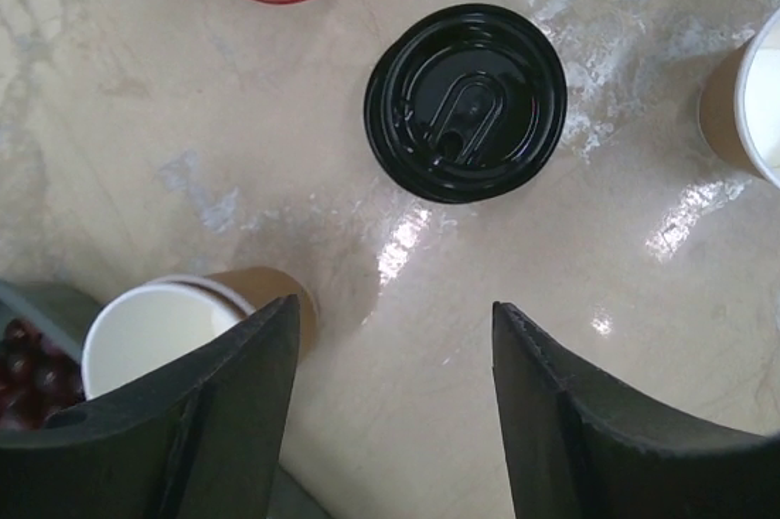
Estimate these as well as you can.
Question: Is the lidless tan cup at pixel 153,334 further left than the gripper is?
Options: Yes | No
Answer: Yes

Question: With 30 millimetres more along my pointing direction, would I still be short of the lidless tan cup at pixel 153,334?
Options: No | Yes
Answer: Yes

